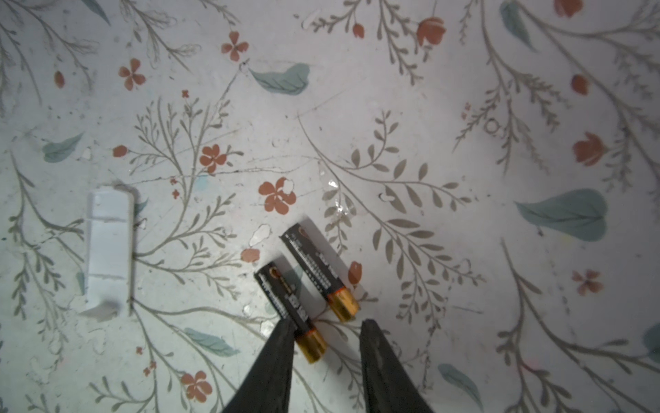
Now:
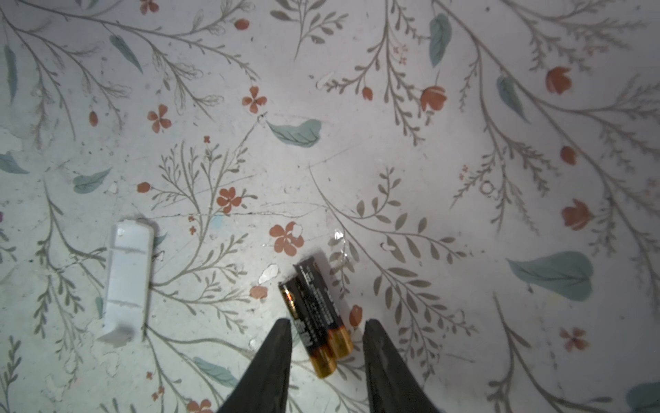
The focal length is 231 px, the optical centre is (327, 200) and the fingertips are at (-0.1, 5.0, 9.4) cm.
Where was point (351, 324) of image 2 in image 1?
[351, 283]
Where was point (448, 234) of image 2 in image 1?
[451, 179]
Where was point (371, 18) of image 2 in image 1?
out of view
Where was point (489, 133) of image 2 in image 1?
[493, 66]
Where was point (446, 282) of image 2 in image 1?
[450, 231]
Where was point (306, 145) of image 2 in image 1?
[294, 93]
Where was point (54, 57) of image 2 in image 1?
[11, 14]
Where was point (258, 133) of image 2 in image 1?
[240, 82]
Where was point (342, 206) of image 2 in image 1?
[336, 156]
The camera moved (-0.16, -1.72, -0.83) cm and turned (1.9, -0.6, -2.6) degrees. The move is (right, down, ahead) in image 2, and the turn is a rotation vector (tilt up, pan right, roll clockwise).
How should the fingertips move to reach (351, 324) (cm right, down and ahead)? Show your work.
Match in image 1: (351, 283)
Lens distortion: small
Without the rotation = (351, 283) rotated by (-1.9, 0.6, 2.6) degrees = (350, 293)
Disparity in y = 293 - 324 = -31 px
Pixels from centre = 293 - 200 = 93 px
Depth = (focal length * move down - pixels from centre * move ahead) / disparity = (231 * (-1.72) - 93 * (-0.83)) / (-31) = (-397.32 - (-77.19)) / (-31) = -320.13 / (-31) = 10.3 cm
Right of the camera: about 1.1 cm
Down from the camera: about 5.2 cm
Offset = (right, down, depth) - fingertips = (1.1, 5.2, 10.3) - (-0.1, 5.0, 9.4) = (1.2, 0.2, 0.9) cm
If I closed now, would that point be between the fingertips? maybe
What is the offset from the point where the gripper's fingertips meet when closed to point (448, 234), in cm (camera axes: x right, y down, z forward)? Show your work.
Match in image 1: (451, 179)
Lens distortion: small, but non-square pixels can throw off triangulation
Depth: about 10.6 cm
Right of the camera = (x - centre x) * depth / focal length = (448 - 327) * 10.6 / 231 = 5.6 cm
Down from the camera = (y - centre y) * depth / focal length = (234 - 200) * 10.6 / 231 = 1.6 cm
Offset = (right, down, depth) - fingertips = (5.6, 1.6, 10.6) - (-0.1, 5.0, 9.4) = (5.7, -3.4, 1.2) cm
If I closed now, would that point be between the fingertips? no
